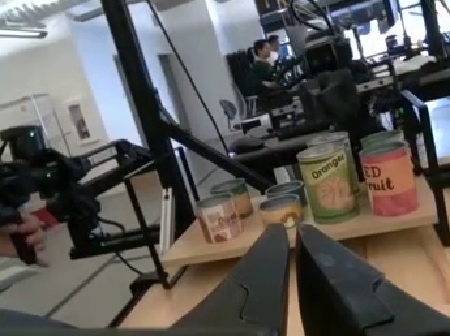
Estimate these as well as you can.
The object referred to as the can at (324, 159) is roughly 10.4 cm long.
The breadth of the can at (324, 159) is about 6.2 cm.
